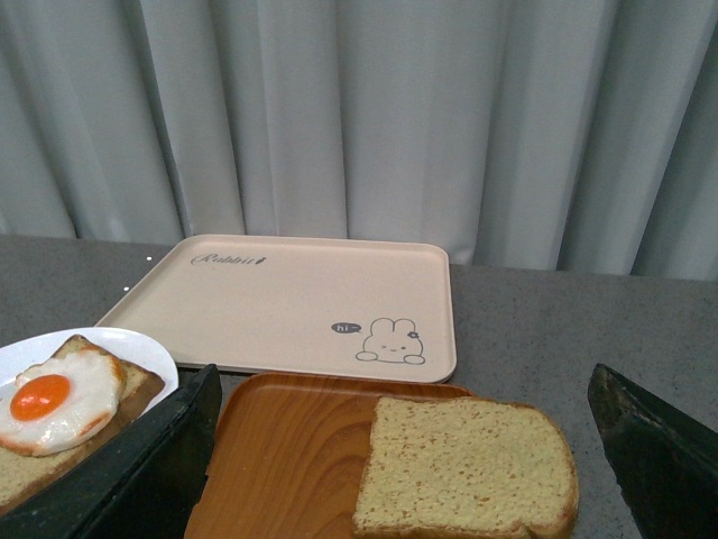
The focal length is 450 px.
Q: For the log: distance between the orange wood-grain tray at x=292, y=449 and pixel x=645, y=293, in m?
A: About 0.463 m apart.
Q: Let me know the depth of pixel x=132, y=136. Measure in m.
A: About 0.578 m.
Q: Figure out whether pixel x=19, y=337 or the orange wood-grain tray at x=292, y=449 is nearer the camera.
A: Going with the orange wood-grain tray at x=292, y=449.
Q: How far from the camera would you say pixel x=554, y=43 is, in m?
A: I'd say 0.468 m.
